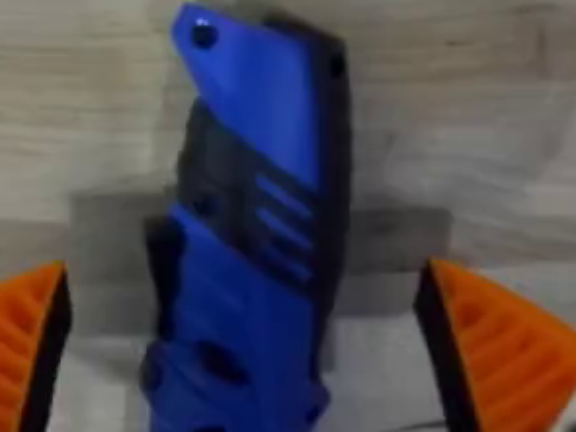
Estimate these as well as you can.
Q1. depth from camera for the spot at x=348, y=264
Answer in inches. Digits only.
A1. 9

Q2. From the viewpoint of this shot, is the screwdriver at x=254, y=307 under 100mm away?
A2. no

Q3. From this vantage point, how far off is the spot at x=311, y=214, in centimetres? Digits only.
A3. 18

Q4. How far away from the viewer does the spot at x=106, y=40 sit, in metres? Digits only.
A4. 0.20

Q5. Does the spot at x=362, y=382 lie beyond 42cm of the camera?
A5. no

